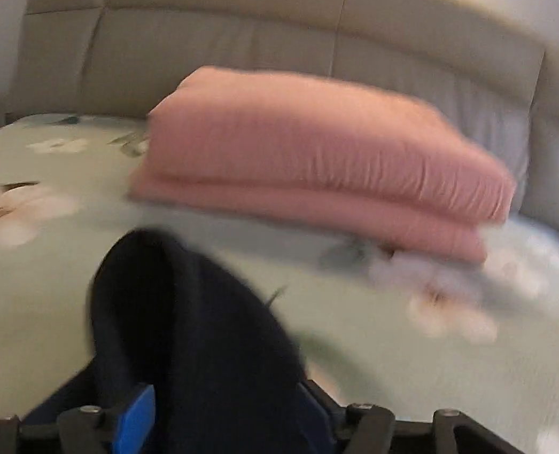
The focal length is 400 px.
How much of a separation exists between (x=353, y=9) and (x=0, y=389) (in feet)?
3.62

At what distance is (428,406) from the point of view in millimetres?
306

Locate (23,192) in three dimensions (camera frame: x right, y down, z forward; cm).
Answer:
(-39.1, -6.8, 52.2)

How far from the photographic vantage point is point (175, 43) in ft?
3.12

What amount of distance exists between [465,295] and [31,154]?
82.5 cm

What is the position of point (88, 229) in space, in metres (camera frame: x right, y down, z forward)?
(-0.238, -0.002, 0.457)

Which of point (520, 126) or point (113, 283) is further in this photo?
point (520, 126)

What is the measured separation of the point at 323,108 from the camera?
0.58 meters

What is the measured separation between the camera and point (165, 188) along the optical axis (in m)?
0.56

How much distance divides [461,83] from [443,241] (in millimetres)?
649

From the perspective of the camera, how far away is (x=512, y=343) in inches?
17.05

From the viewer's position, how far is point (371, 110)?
0.65 m

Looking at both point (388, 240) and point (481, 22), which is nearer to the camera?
point (388, 240)

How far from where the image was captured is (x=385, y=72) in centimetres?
99.5

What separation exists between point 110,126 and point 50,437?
1008mm

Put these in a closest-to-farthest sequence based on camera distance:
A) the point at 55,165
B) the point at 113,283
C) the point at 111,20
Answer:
1. the point at 113,283
2. the point at 55,165
3. the point at 111,20

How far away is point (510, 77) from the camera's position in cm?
100.1

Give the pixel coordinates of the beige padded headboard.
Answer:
[223, 16]

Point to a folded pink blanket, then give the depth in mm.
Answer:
[319, 161], 555 mm

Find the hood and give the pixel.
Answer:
(201, 326)
